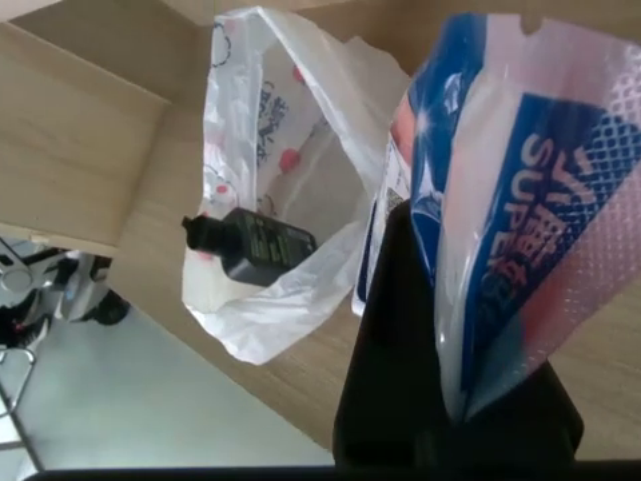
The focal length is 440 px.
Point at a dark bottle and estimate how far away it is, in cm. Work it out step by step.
Location: (261, 246)
Edge pixels: (233, 279), (256, 214)
Size in pixels = √((256 − 233)² + (279 − 214)²) = 69 px
Real size ≈ 6.5 cm
Distance = focal length × real size ÷ size in pixels = 440 × 6.5 ÷ 69 = 41.4 cm
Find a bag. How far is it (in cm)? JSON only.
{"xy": [314, 161], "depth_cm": 50.4}
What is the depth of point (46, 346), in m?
2.559
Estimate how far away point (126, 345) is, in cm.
207.1
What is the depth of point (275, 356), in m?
0.467
